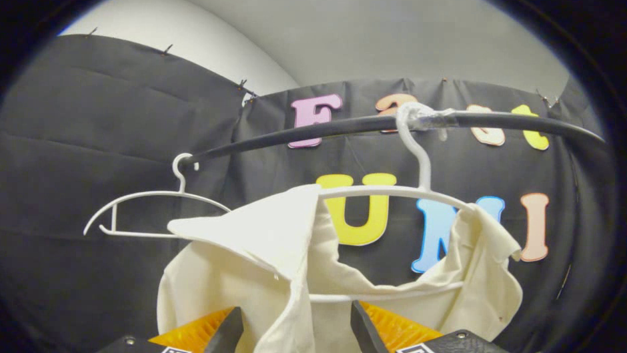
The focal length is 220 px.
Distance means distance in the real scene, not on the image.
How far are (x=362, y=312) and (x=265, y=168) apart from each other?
1005 millimetres

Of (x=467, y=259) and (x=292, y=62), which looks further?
(x=292, y=62)

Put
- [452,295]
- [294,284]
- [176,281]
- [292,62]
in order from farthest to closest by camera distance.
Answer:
[292,62], [452,295], [176,281], [294,284]

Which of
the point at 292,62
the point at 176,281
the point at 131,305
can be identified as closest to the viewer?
the point at 176,281

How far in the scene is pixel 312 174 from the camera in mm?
971

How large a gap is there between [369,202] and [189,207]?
83.6 cm

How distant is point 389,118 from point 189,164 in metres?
0.42

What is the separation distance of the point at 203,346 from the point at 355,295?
0.13m

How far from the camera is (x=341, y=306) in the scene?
0.485 ft

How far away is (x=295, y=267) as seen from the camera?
0.09 meters

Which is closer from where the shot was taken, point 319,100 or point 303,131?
point 303,131

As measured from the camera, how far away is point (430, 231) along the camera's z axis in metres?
0.64

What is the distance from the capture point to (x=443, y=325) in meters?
0.16

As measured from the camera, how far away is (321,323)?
0.474ft

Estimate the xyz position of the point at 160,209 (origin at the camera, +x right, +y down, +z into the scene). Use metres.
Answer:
(-0.691, 0.151, 0.776)

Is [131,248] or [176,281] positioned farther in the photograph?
[131,248]

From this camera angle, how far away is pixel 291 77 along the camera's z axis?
8.708 ft

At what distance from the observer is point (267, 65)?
2226 mm

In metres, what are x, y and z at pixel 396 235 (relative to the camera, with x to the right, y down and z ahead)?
(0.304, 0.233, 0.699)

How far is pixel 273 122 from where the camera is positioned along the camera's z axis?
1.16 metres

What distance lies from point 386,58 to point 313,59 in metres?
0.89

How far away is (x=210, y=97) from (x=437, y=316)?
1.42 meters

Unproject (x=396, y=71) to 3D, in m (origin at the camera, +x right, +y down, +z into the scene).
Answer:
(0.999, -1.437, 2.126)
